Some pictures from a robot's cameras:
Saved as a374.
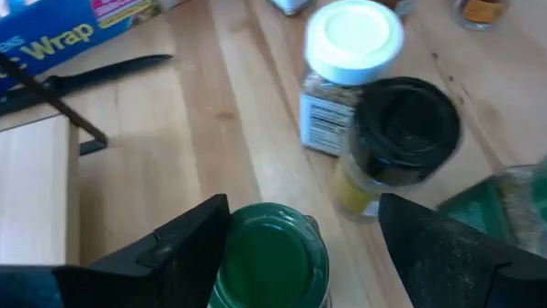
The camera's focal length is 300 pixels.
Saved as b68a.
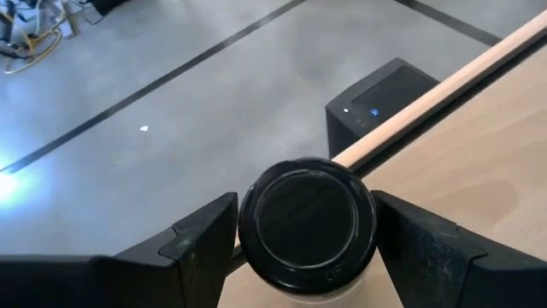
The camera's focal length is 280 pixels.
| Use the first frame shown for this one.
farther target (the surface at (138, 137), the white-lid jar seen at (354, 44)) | The surface at (138, 137). |
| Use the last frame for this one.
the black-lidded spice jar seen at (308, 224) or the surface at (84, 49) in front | The black-lidded spice jar seen at (308, 224). |
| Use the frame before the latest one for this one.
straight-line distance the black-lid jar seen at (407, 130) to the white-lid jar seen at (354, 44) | 4.8cm. |
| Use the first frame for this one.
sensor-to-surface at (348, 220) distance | 21.1cm. |
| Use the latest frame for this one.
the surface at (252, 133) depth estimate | 131.1cm. |
